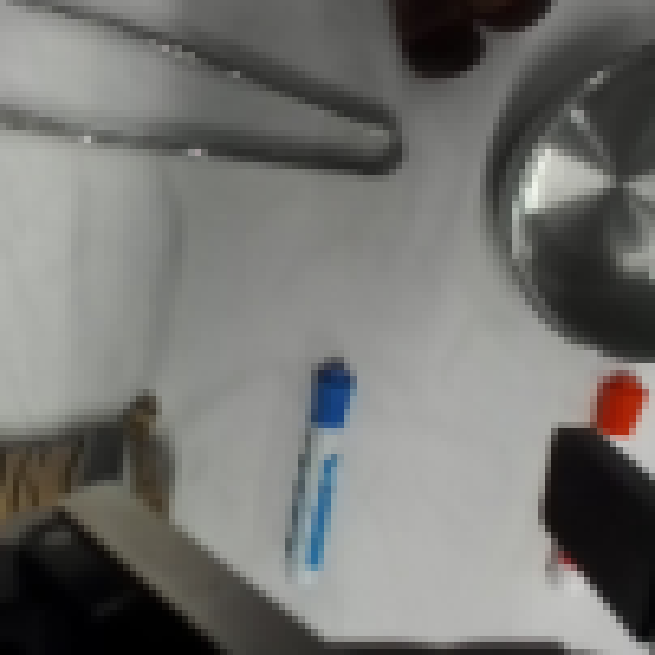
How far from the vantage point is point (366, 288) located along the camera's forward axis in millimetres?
386

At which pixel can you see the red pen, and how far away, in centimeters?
(619,398), 41.3 centimeters

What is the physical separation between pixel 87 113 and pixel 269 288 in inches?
4.59

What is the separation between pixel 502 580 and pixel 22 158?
13.48 inches

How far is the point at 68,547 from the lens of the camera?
9.8 cm

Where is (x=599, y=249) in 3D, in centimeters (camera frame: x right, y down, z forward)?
(12.0, -3.5, 38.5)

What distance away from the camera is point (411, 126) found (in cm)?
36.2

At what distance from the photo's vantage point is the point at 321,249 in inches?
14.77

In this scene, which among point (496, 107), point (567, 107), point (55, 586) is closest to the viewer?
point (55, 586)

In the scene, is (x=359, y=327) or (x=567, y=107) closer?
(x=567, y=107)

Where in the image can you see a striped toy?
(42, 476)

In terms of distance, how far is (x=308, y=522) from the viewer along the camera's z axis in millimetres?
412

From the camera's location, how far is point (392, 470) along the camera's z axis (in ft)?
1.397

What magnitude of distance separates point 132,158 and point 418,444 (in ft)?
0.676

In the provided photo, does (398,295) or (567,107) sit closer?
(567,107)

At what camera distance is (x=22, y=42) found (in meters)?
0.321

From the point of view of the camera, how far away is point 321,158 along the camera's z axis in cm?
36.0

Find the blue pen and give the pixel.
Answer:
(321, 463)

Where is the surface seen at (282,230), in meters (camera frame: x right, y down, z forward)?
(-0.022, -0.046, 0.369)

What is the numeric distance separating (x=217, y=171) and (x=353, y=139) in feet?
0.204
